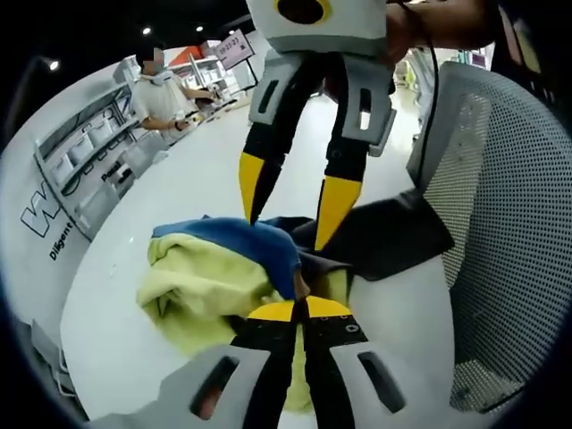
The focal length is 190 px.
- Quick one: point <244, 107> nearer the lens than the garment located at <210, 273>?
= no
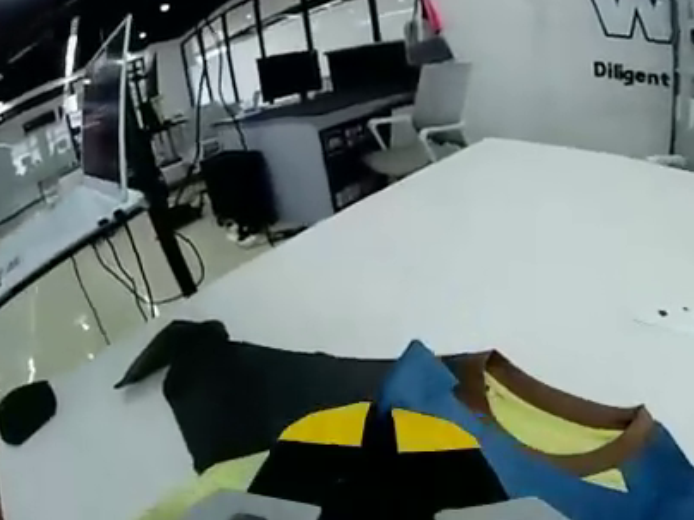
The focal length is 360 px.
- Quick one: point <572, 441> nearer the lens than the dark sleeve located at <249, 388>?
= yes
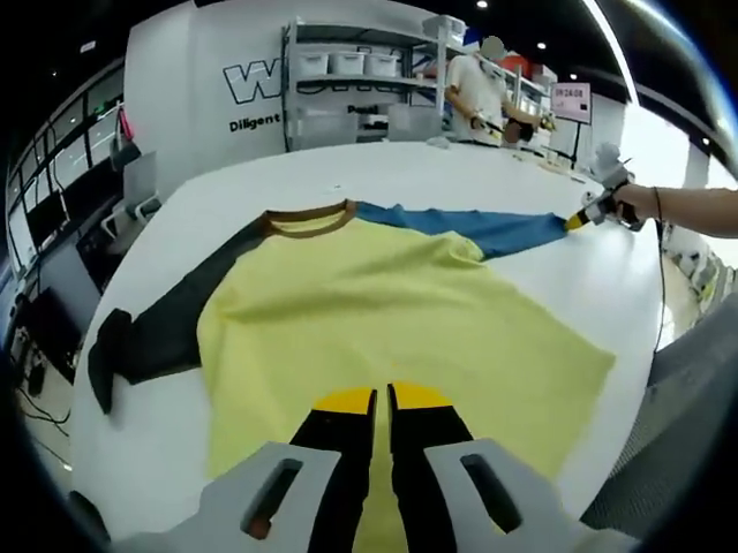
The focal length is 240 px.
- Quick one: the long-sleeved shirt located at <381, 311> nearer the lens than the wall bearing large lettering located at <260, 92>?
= yes
